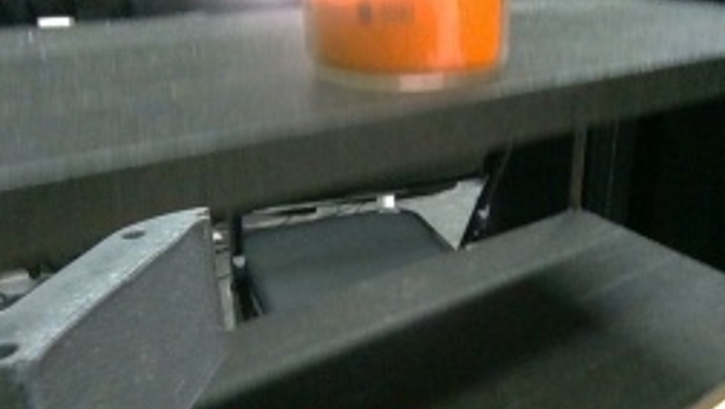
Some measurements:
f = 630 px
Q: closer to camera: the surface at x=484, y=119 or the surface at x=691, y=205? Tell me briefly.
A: The surface at x=484, y=119, I think.
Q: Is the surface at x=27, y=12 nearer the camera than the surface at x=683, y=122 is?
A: No.
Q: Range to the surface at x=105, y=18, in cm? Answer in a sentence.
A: The camera is 162 cm from the surface at x=105, y=18.
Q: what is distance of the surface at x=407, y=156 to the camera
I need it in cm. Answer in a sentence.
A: It's 17 cm away.
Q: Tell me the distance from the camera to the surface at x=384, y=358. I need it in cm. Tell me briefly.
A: Depth: 31 cm.
